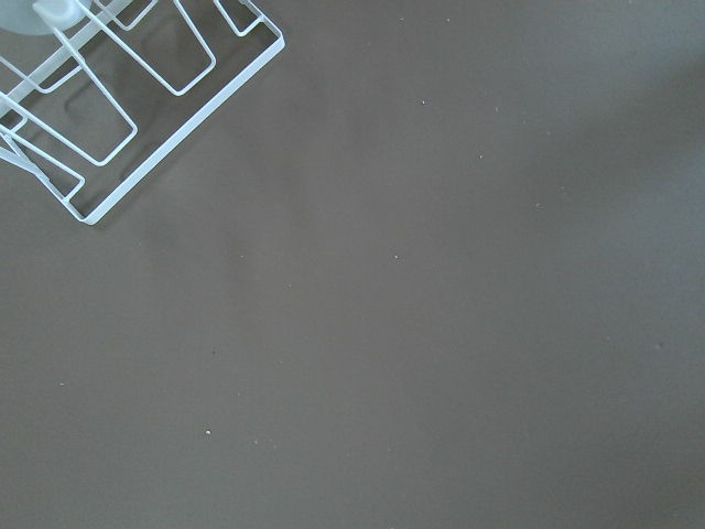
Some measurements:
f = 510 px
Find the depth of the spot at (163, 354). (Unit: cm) around 41.3 centimeters
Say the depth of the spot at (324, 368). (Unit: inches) around 16.0 inches
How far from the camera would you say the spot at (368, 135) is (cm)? around 42.9 centimeters
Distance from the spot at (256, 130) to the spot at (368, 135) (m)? around 0.095 meters
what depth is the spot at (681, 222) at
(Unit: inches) around 16.1 inches
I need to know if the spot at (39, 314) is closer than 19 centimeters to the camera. no
